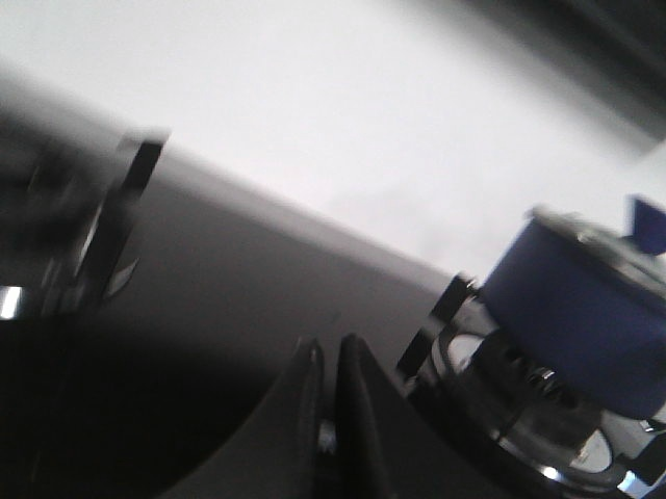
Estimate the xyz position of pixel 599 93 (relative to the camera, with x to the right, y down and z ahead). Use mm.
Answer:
(318, -162, 619)

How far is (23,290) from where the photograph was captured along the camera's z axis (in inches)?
10.38

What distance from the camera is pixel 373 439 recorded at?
2.91 inches

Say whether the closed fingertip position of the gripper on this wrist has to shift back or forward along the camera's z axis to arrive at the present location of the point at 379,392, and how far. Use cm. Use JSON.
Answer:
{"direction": "back", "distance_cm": 2.9}

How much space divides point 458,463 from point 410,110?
551mm

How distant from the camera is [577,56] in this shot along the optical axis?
595 millimetres

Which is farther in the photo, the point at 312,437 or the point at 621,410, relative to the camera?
the point at 621,410

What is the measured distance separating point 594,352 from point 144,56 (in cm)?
47.9

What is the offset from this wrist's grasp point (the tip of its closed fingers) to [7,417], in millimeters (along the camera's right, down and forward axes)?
(-132, 44, 94)

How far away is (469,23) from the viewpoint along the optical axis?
1.828 ft

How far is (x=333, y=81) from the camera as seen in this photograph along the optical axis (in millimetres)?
560

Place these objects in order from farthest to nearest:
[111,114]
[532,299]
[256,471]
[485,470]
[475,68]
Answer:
[475,68], [111,114], [532,299], [485,470], [256,471]

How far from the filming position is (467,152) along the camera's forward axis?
624mm

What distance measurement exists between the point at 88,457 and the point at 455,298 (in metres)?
0.35

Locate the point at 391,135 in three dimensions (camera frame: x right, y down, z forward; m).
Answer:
(0.068, -0.109, 0.598)

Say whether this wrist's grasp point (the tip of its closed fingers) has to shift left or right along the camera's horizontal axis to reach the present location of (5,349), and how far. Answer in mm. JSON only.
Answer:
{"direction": "left", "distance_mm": 151}

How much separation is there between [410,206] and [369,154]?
8.9 cm

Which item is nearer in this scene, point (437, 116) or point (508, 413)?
point (508, 413)

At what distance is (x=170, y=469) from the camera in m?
0.23

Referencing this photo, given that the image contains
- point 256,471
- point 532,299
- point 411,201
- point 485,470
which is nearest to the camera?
point 256,471

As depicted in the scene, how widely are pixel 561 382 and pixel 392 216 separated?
1.052 ft

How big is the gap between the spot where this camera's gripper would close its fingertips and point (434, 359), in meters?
0.35

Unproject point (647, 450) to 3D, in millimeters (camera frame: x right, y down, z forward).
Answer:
(243, 172, 400)

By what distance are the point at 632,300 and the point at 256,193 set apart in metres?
0.39

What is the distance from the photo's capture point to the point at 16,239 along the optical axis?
28.7 centimetres

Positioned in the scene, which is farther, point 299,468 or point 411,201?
point 411,201

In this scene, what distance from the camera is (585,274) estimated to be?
34.7 cm
